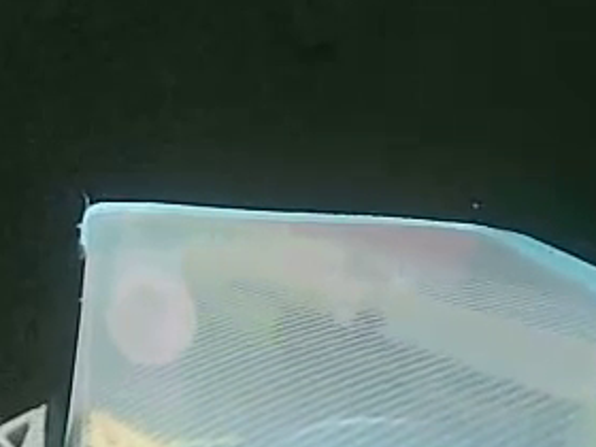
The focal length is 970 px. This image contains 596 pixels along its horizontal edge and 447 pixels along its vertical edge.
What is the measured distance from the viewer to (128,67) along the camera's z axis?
0.304m

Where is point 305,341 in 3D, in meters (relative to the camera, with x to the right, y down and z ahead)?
(0.002, 0.030, 0.245)

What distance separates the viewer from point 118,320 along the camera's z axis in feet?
0.815

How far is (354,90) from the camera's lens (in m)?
0.312

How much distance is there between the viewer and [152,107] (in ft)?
0.986

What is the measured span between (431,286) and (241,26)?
106 millimetres

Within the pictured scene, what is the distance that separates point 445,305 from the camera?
0.863 ft

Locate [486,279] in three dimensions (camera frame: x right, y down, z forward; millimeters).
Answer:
(51, 16, 274)

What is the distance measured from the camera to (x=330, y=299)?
0.841ft

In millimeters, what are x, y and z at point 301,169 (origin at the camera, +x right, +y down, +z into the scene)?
(1, -16, 301)

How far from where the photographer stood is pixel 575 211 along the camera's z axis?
1.017ft

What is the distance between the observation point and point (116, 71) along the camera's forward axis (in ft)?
0.993

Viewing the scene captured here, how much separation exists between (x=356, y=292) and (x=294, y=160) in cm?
5.9

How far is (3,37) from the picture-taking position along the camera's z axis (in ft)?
0.989

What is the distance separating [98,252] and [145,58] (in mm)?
70
